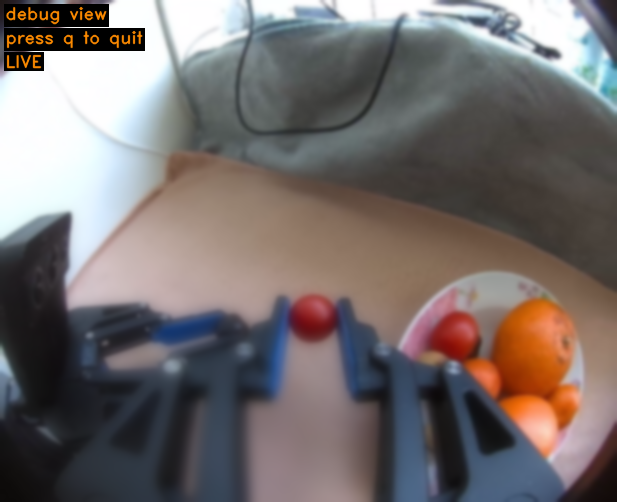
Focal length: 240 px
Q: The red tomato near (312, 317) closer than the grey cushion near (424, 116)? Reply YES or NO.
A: YES
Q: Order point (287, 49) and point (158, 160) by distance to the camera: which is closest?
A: point (287, 49)
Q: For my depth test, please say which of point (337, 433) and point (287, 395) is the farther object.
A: point (287, 395)
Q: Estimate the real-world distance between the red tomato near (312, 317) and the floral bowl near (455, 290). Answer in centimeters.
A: 10.9
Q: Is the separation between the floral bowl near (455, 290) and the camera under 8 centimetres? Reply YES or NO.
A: NO
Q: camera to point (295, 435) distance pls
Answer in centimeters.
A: 12.4
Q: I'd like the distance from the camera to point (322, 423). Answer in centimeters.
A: 12.8
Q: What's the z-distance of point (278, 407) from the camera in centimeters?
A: 13.9
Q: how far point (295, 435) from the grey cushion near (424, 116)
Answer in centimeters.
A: 25.1
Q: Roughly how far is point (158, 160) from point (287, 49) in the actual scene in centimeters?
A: 30.5
